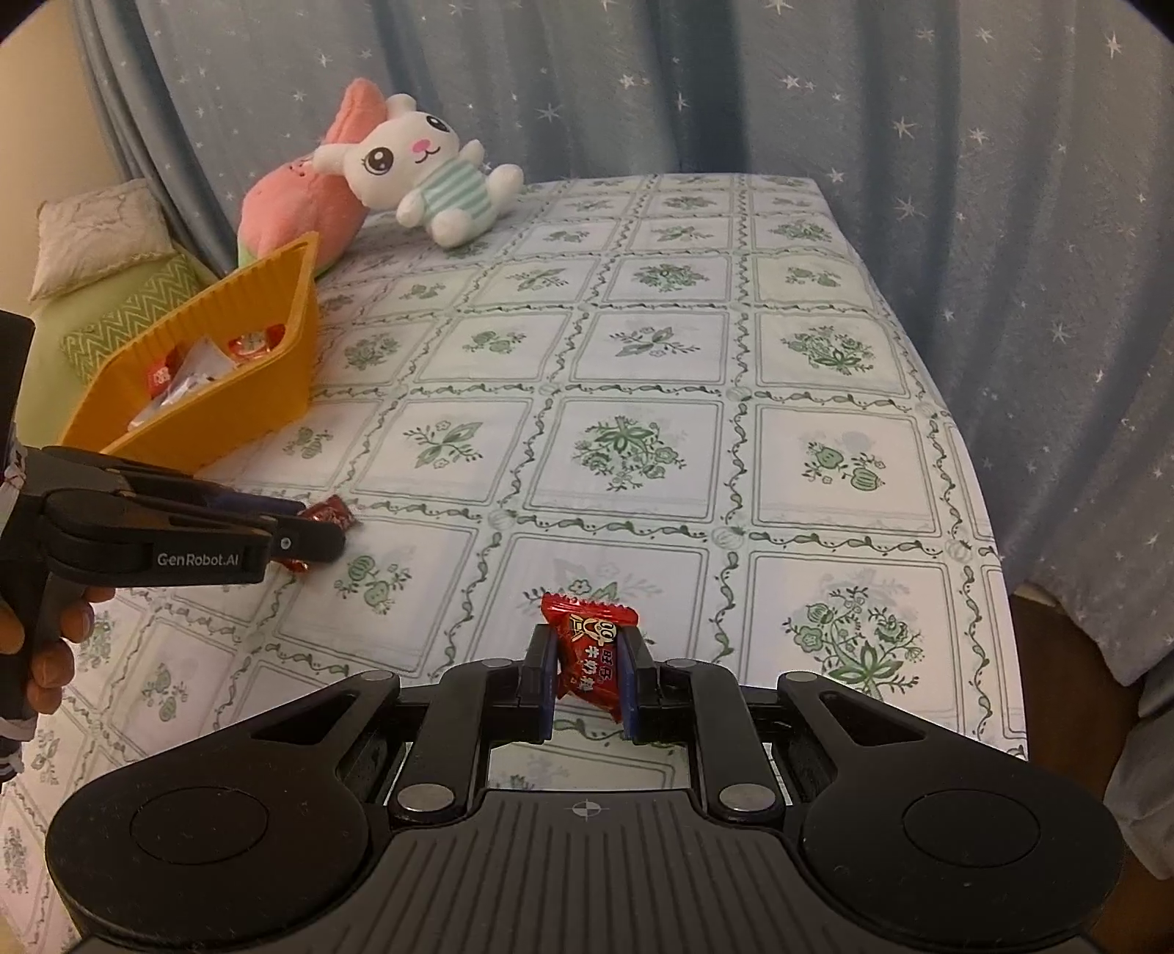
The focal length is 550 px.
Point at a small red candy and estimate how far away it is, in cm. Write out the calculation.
Location: (588, 627)
Endpoints: (574, 694), (591, 602)
Size in the image = √((591 - 574)² + (694 - 602)²) = 94 px
Physical size ≈ 2.4 cm
Depth = focal length · physical size / size in the image = 550 · 2.4 / 94 = 14.0 cm
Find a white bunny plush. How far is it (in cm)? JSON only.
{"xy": [413, 166], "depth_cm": 41.5}
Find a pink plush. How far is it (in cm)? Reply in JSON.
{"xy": [295, 200], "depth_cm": 40.8}
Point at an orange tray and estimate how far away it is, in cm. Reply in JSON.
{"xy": [263, 395], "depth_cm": 29.7}
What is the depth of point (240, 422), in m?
0.305
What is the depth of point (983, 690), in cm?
15.1
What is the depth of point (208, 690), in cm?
20.6
